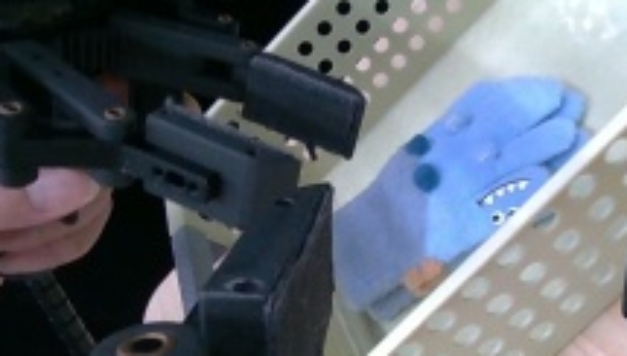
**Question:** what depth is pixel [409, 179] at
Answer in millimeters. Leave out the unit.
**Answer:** 298

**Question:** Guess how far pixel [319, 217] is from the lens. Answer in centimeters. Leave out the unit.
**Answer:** 9.4

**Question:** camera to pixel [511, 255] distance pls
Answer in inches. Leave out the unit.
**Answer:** 7.4

